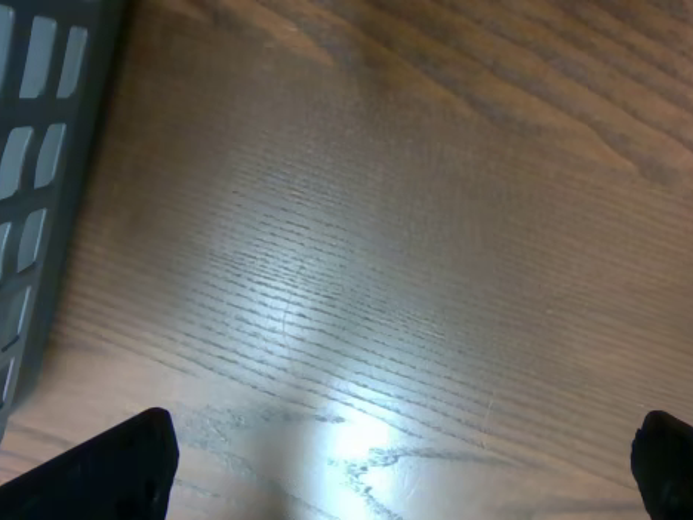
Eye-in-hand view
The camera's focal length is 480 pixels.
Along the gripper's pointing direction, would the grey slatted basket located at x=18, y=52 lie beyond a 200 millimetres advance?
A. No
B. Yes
A
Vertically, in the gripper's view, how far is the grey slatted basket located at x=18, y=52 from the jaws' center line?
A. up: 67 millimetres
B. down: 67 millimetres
A
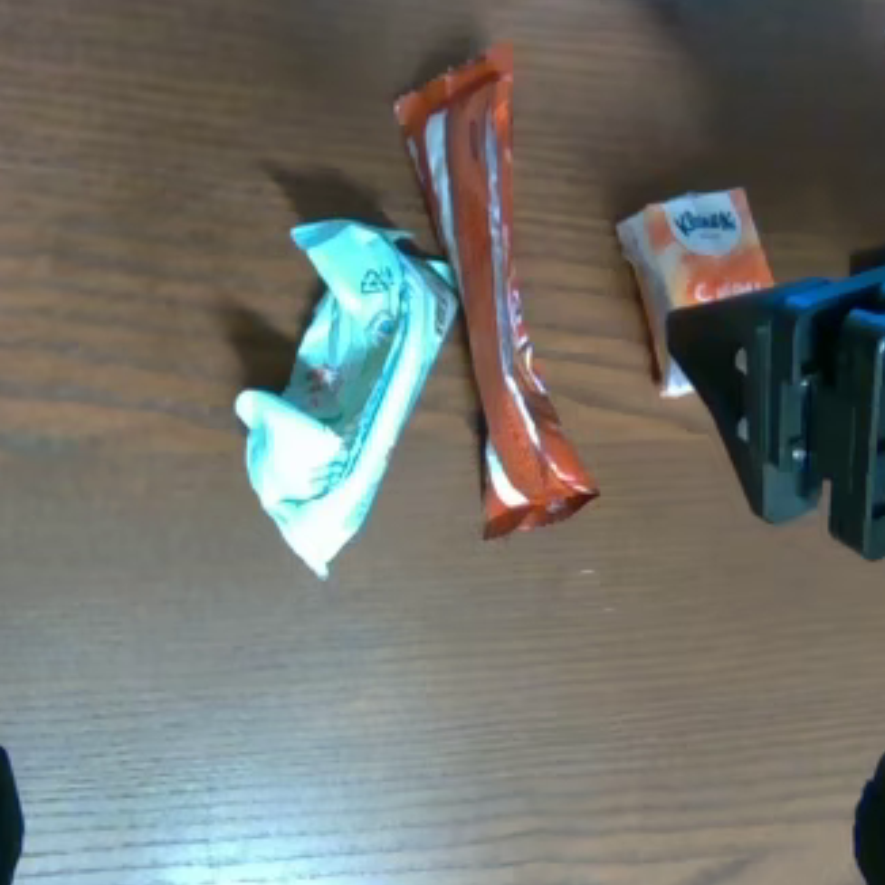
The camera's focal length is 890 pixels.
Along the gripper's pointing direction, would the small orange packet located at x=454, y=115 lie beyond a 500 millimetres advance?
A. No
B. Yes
A
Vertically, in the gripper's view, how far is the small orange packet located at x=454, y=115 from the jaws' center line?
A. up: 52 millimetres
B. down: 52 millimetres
A
